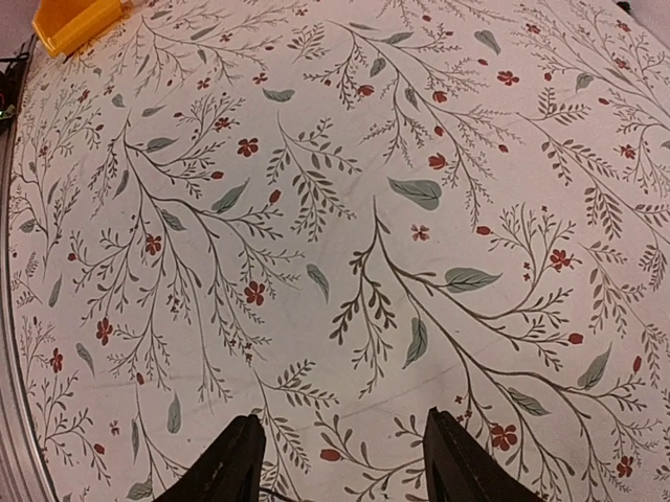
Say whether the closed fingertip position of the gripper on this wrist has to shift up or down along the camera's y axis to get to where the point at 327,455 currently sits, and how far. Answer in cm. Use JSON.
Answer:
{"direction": "down", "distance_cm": 5.9}

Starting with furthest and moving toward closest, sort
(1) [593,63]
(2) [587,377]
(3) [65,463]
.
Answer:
(1) [593,63]
(3) [65,463]
(2) [587,377]

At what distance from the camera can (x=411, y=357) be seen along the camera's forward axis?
0.181 metres

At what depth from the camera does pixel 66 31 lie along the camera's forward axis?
31.4 cm

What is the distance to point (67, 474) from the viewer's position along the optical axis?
0.183 meters

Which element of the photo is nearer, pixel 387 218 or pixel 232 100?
pixel 387 218

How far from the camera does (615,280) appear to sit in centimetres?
17.2

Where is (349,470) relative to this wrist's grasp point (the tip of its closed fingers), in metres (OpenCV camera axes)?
(0.005, 0.066, 0.073)

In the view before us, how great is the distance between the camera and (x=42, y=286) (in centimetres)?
23.7

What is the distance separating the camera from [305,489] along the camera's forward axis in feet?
0.543

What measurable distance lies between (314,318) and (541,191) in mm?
159

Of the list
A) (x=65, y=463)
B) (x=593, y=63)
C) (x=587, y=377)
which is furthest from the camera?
(x=593, y=63)

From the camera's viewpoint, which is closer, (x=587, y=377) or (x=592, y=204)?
(x=587, y=377)

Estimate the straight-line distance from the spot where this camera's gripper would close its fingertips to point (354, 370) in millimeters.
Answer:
91

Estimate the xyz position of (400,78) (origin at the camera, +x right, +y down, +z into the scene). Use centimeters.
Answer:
(4.7, -12.5, 23.9)

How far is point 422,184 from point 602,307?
13.5 centimetres

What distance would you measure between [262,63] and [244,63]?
18 mm

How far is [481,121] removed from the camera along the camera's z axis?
0.218m

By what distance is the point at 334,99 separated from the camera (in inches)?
9.51

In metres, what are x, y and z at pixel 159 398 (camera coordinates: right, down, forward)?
(-0.112, 0.095, 0.193)

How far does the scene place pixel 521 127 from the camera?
21.3cm

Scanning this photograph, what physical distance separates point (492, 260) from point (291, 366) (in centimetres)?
12.7

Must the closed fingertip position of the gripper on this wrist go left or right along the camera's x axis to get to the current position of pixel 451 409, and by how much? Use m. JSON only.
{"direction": "right", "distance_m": 0.059}

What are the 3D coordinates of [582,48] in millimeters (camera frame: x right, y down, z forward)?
(217, -177, 229)

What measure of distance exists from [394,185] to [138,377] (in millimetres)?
206

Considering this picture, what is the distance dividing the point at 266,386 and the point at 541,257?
0.174m

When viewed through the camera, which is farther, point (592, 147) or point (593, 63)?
point (593, 63)
